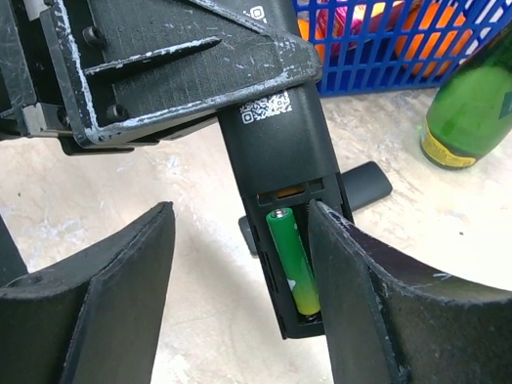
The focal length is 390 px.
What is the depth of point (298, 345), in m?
0.318
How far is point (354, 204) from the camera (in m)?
0.364
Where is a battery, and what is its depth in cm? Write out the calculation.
Pixel: (280, 220)
Opposite edges: (277, 209), (312, 314)
Apparent span = √((312 - 277)² + (314 - 209)²) = 111 px
Real span ≈ 4.2 cm
Distance from the camera = focal length · real span / apparent span = 390 · 4.2 / 111 = 14.8 cm
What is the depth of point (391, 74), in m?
0.403
